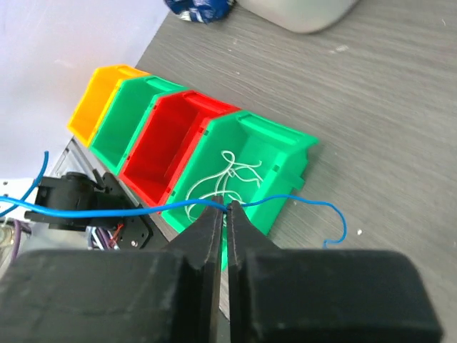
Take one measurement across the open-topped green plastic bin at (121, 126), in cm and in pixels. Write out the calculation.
True size ~ 18.0 cm
Edge pixels: (98, 156), (161, 78)
Size in pixels = sqrt((161 - 98)**2 + (156 - 78)**2) = 100 px
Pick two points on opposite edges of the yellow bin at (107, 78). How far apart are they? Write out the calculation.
True size ~ 17.7 cm
Edge pixels: (72, 132), (127, 65)
Size in pixels = sqrt((127 - 72)**2 + (132 - 65)**2) = 87 px
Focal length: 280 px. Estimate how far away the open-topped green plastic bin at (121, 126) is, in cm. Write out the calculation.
Distance = focal length * true size / size in pixels = 280 * 18.0 / 100 = 50.4 cm
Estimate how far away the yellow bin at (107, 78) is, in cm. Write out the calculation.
Distance = focal length * true size / size in pixels = 280 * 17.7 / 87 = 57.0 cm
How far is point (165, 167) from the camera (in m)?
0.481
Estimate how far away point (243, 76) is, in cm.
44.9
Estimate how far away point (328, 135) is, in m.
0.348
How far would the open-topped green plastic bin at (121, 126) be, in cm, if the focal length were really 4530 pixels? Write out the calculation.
Distance = focal length * true size / size in pixels = 4530 * 18.0 / 100 = 815.4 cm
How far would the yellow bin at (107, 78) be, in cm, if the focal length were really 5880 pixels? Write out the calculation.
Distance = focal length * true size / size in pixels = 5880 * 17.7 / 87 = 1196.3 cm
